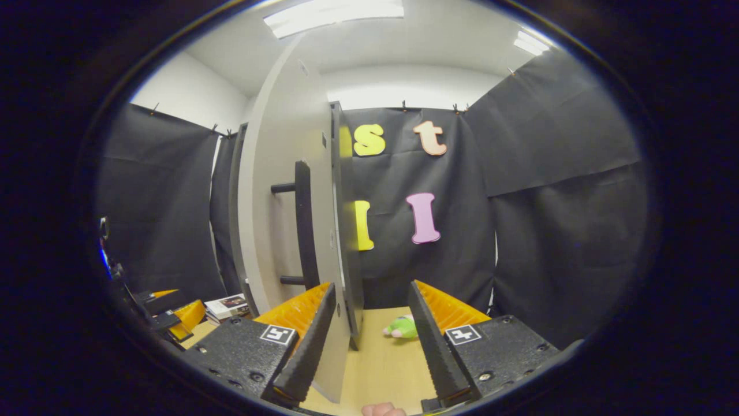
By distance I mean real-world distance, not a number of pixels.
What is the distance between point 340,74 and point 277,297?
202.2 centimetres

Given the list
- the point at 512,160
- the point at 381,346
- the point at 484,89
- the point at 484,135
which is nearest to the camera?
the point at 381,346

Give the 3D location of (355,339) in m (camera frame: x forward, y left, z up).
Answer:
(0.505, 0.051, -0.504)

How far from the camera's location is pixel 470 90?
3.572ft

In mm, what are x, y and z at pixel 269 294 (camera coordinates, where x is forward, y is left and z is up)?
(116, 79, -73)

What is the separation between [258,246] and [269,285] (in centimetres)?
3.7

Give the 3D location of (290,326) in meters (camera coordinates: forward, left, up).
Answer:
(0.078, 0.045, -0.072)

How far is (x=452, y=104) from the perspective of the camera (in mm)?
1041

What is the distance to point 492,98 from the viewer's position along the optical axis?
2.182ft

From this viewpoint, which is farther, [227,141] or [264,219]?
[227,141]

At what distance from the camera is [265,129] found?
0.432ft

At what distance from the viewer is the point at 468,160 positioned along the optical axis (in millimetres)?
961

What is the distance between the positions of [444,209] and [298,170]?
94.2 cm

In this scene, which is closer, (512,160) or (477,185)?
(512,160)

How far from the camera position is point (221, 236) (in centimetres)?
93.4

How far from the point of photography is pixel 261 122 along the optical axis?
0.123 m

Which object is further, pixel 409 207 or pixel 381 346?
pixel 409 207

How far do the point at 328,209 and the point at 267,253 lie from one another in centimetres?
28.5

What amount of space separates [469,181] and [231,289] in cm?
174.4

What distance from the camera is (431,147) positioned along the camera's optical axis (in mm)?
1002

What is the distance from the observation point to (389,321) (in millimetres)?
708

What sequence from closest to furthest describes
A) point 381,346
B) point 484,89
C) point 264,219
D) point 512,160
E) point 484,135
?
point 264,219
point 381,346
point 512,160
point 484,135
point 484,89

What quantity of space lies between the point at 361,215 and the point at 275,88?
34.95 inches
